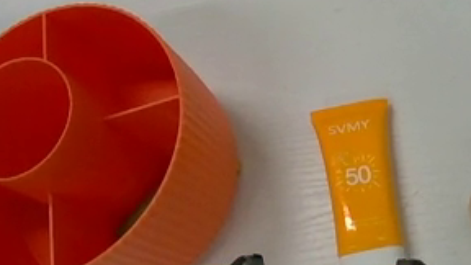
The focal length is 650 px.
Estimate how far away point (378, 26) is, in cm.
39.5
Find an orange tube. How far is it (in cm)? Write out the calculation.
Pixel: (352, 131)
Edge pixels: (334, 210), (397, 198)
Size in the image = √((397 - 334)² + (210 - 198)²) = 64 px
True size ≈ 3.4 cm
Distance = focal length × true size / size in the image = 650 × 3.4 / 64 = 34.5 cm
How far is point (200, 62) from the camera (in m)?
0.42
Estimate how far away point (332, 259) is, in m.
0.36
